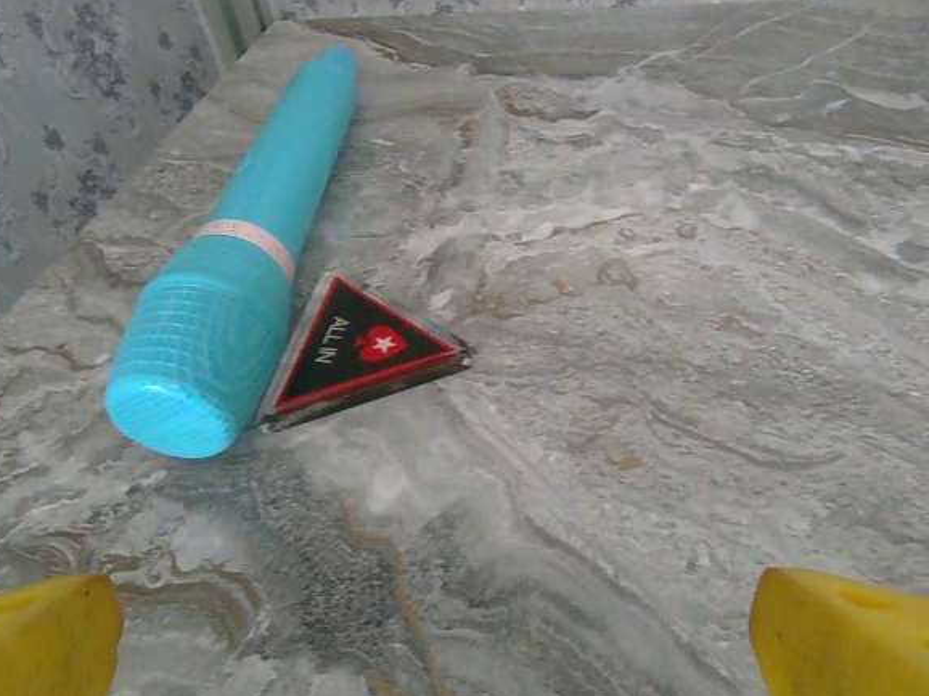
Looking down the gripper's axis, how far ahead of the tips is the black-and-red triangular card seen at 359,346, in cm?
roughly 11.8cm

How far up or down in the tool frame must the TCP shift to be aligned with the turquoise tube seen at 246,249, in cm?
up by 2.0cm

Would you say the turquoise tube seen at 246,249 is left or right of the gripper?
left

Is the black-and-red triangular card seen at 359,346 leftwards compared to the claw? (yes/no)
yes

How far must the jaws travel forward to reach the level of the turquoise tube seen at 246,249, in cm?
roughly 12.7cm

